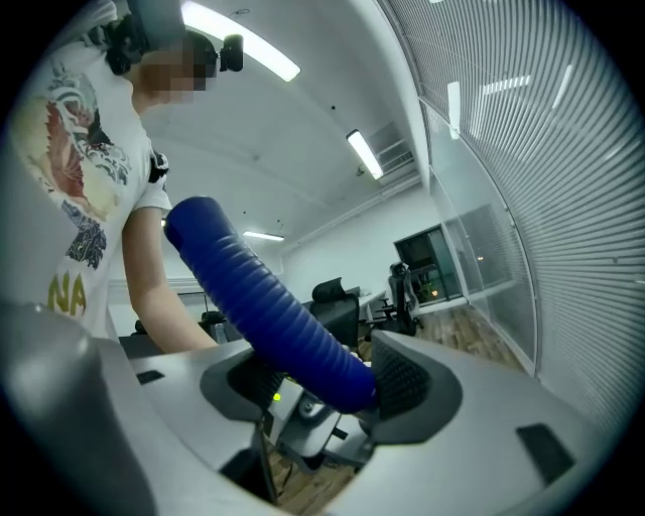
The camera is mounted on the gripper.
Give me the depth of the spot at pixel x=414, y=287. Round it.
139 in.
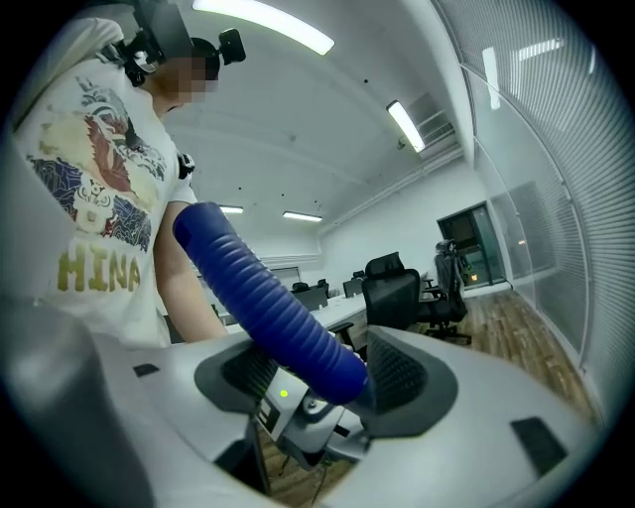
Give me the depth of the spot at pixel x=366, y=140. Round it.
102 in.
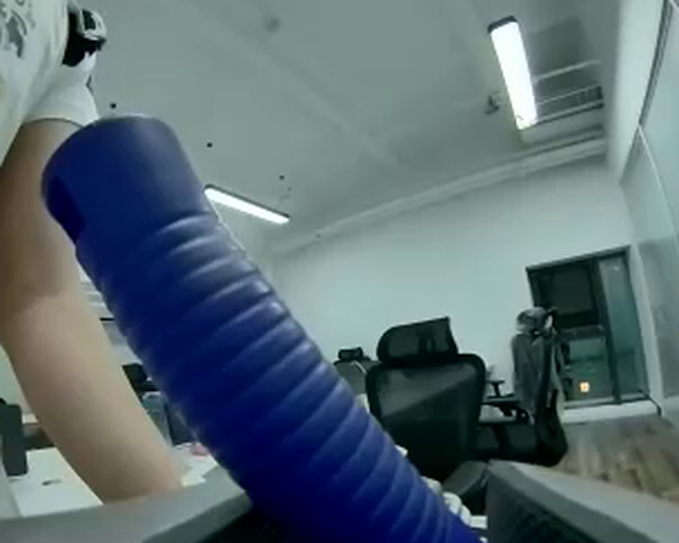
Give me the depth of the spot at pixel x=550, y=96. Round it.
111 in.
